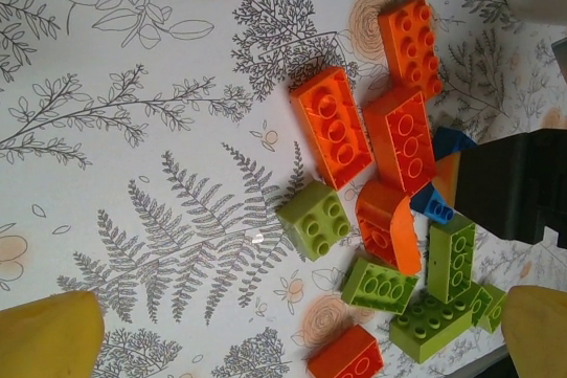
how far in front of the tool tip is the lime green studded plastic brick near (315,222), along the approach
113 mm
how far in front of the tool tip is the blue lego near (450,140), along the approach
194 mm
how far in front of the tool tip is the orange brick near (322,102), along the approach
143 mm
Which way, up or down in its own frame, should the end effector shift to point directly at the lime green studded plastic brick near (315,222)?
down
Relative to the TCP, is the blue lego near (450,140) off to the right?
yes
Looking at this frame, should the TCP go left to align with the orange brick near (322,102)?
no
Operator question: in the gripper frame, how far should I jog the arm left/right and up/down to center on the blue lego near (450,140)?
107 mm to the right; 43 mm down
